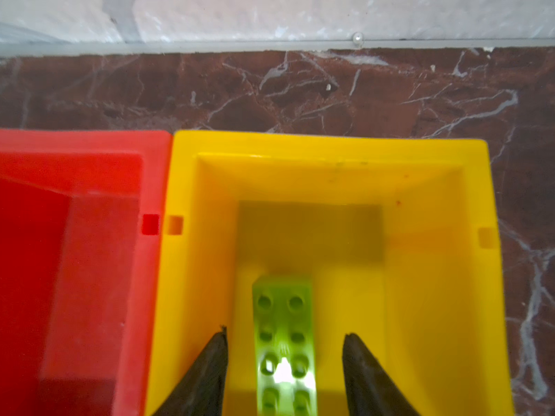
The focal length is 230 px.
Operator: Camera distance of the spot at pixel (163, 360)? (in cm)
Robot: Approximately 8 cm.
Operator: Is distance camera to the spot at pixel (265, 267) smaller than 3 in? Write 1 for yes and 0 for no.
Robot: 0
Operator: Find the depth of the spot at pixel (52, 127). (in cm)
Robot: Approximately 18 cm.
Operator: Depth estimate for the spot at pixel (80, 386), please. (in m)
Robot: Approximately 0.15 m.
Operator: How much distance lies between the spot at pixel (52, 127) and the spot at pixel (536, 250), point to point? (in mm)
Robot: Approximately 357 mm.
